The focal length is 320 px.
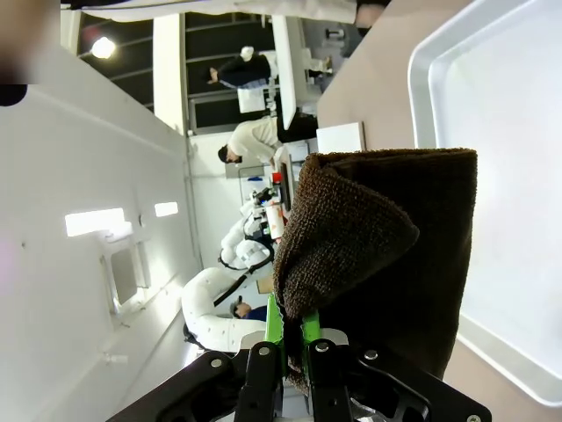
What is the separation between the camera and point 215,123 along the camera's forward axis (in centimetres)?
554.7

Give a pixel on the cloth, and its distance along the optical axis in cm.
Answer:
(377, 256), 11.8 cm

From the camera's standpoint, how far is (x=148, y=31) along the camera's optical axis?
16.631 ft

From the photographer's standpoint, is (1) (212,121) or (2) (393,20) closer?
(2) (393,20)

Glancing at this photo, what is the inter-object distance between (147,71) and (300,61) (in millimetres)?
4498

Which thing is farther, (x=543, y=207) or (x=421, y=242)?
(x=543, y=207)

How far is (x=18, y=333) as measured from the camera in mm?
1328

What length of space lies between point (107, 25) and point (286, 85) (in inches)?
216.70

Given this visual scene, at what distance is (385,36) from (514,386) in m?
0.547

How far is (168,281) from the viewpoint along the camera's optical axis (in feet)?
13.726

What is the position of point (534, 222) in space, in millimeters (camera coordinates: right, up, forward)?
(227, -4, 224)

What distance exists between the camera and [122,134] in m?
3.291

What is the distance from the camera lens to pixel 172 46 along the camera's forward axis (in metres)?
5.158

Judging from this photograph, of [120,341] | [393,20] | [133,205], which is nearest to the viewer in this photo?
[393,20]

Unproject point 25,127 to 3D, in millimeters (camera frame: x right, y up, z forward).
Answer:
(-1728, 607, 1606)

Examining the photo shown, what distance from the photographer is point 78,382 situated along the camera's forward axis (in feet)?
5.817

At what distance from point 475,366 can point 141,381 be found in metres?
3.314

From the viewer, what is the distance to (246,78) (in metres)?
3.943
